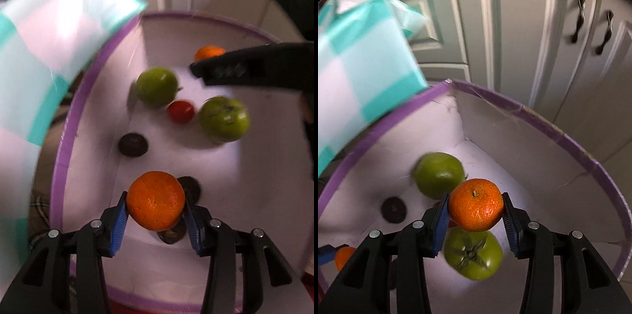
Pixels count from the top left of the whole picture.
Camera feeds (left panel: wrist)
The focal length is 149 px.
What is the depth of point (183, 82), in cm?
20.8
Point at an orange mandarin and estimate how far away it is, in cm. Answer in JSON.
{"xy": [155, 201], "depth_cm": 9.6}
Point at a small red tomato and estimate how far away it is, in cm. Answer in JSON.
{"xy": [179, 111], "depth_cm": 17.1}
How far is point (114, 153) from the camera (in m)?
0.188
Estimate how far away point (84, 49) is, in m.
0.086
